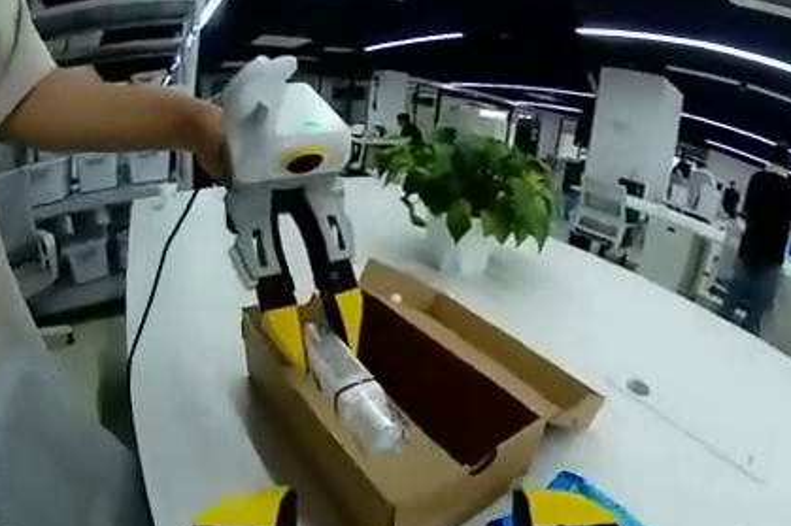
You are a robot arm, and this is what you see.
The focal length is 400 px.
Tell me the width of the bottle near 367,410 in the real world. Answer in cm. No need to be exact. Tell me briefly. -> 3 cm
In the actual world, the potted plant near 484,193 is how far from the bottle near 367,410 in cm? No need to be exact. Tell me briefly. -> About 60 cm, straight-line.
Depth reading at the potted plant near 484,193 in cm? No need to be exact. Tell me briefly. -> About 71 cm.
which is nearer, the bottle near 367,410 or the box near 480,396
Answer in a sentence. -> The bottle is nearer the lens.
